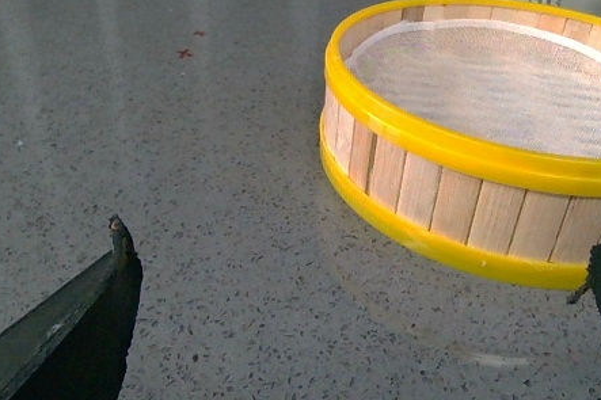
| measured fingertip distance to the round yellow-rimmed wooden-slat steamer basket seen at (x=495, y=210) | 14 centimeters |
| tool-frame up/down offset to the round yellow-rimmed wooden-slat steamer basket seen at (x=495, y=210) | down by 7 centimeters |
